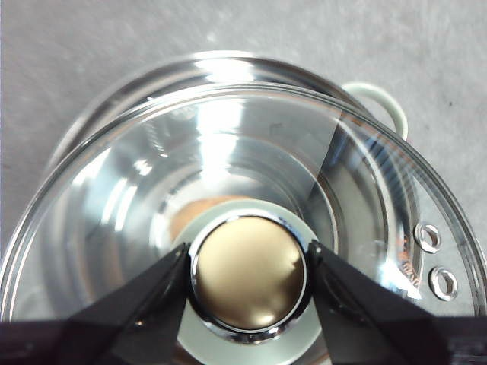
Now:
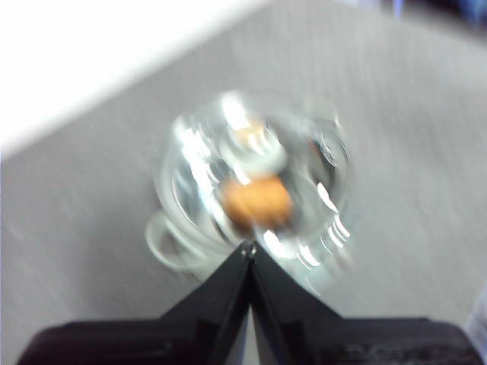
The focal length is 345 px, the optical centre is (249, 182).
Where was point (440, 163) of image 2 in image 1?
out of view
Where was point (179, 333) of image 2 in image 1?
on the gripper
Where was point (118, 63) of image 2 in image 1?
out of view
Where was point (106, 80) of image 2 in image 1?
out of view
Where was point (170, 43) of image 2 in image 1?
out of view
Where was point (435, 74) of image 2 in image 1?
out of view
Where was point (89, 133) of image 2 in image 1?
out of view
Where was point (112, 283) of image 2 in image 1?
out of view
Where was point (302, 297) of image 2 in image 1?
on the gripper
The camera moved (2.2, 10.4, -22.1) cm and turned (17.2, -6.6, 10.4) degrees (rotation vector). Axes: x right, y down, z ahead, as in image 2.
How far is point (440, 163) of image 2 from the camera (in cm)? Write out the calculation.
In image 1: out of view, so can't triangulate
Estimated depth ≈ 58.1 cm
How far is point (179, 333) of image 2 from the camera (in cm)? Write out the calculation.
In image 1: it moves with the camera, so can't triangulate
Estimated depth ≈ 5.5 cm
